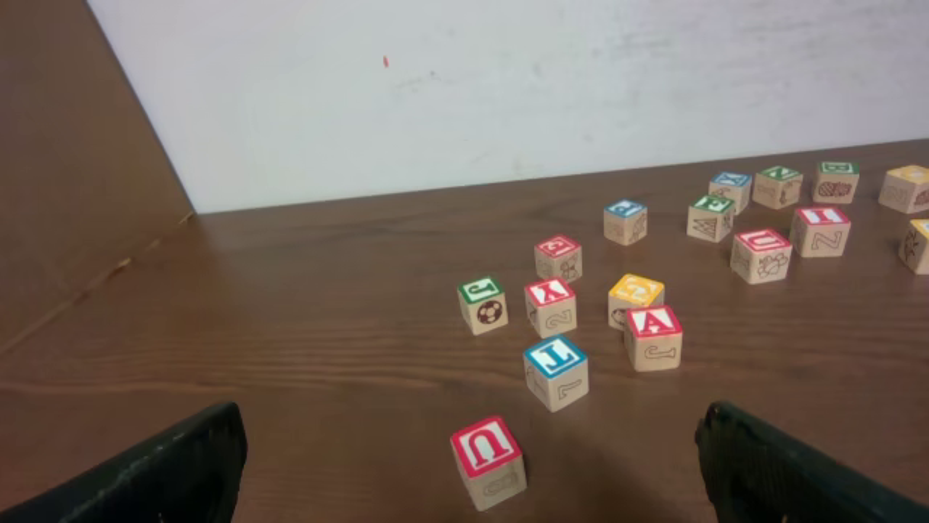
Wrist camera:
the 3d offset from hand to the block at pixel x=485, y=449 in hand frame
Measure in millimeters.

Right 10 millimeters / down 125 millimeters / forward 108 millimeters

Still short of the blue-faced cube at pixel x=627, y=212 after the jaws advance 800 millimeters straight ahead?

No

left/right distance from the fingertips to the blue-faced cube at pixel x=627, y=212
Measure in millimeters.

Right 147 millimeters

